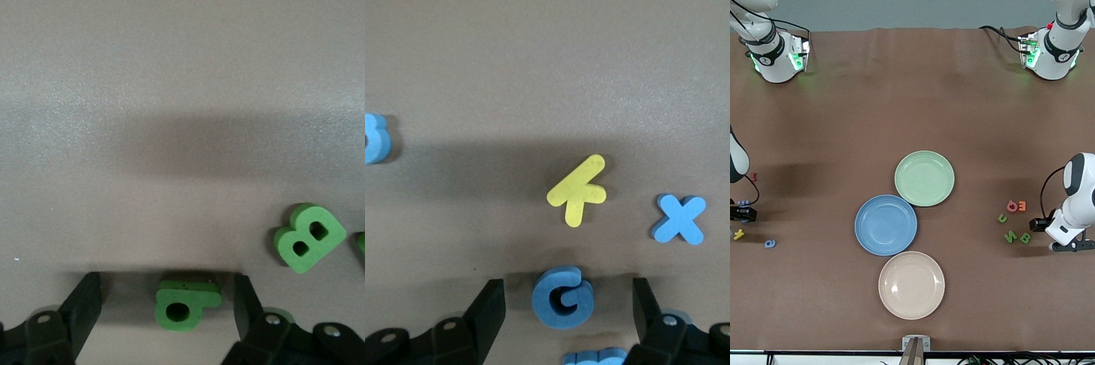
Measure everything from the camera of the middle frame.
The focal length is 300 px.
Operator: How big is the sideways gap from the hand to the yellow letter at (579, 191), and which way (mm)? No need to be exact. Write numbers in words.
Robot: Right by seven millimetres
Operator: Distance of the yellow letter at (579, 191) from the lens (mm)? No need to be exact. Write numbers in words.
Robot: One hundred forty millimetres
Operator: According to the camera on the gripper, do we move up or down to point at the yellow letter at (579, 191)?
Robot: Up
